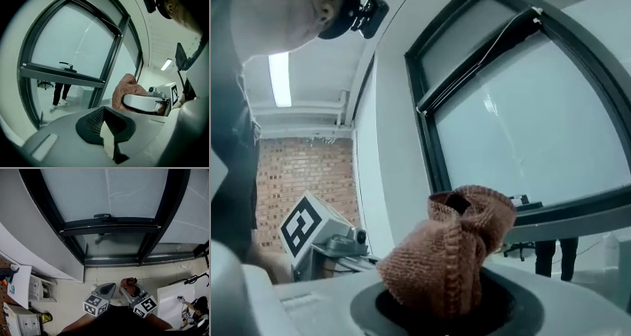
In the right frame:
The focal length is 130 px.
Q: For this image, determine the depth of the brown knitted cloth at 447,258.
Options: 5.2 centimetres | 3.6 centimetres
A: 5.2 centimetres
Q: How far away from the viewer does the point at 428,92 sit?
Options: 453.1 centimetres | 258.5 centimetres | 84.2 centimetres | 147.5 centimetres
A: 84.2 centimetres
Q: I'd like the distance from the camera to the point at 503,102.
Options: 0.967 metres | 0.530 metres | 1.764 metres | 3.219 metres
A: 0.530 metres
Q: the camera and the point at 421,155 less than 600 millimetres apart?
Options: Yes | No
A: No
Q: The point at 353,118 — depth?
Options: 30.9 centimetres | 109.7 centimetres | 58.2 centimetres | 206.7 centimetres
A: 206.7 centimetres
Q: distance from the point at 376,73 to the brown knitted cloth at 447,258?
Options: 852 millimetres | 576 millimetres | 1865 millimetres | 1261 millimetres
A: 1261 millimetres
